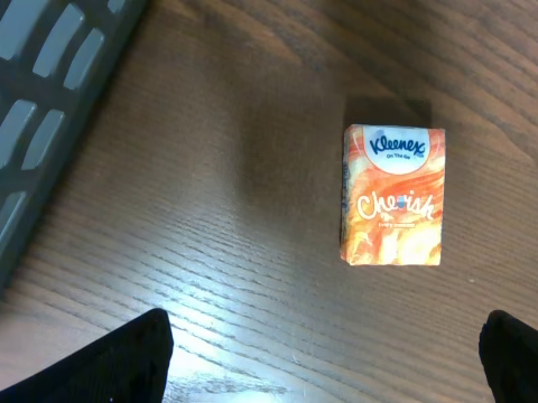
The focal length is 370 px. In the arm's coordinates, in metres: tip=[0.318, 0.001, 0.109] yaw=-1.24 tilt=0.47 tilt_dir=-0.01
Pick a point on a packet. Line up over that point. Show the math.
Packet: pixel (393, 156)
Where the gripper would land: (287, 255)
Offset right in the picture ~ 0.052 m
Offset up in the picture ~ 0.057 m
Picture right, in the arm's axes = (cos(yaw), sin(yaw)) = (cos(-1.24), sin(-1.24)) = (0.325, -0.946)
Picture up, in the arm's axes = (-sin(yaw), cos(yaw)) = (0.946, 0.325)
Move = offset right * picture right + offset up * picture up = 0.052 * (0.325, -0.946) + 0.057 * (0.946, 0.325) = (0.071, -0.031) m
New position = tip + move = (0.318, 0.001) + (0.071, -0.031) = (0.389, -0.030) m
Length of the move = sqrt(0.071**2 + (-0.031)**2) = 0.077 m
Lined up before moving (within 0.02 m)? 0.077 >= 0.02, so no
